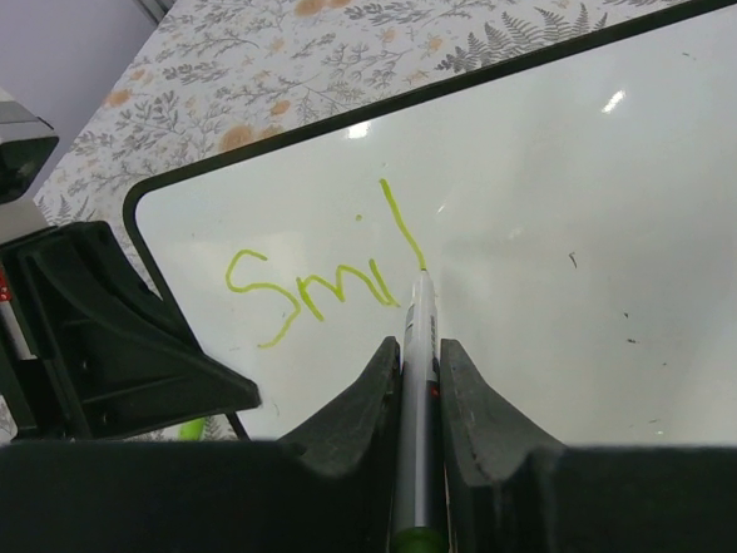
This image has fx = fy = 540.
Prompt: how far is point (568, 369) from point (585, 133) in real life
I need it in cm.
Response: 10.7 centimetres

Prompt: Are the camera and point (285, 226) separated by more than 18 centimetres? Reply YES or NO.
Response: YES

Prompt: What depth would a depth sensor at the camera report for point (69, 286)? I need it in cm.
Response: 25.8 centimetres

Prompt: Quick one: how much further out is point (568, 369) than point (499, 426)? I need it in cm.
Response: 15.9 centimetres

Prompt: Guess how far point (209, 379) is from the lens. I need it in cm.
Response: 27.9 centimetres

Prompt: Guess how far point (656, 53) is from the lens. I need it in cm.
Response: 18.4 centimetres

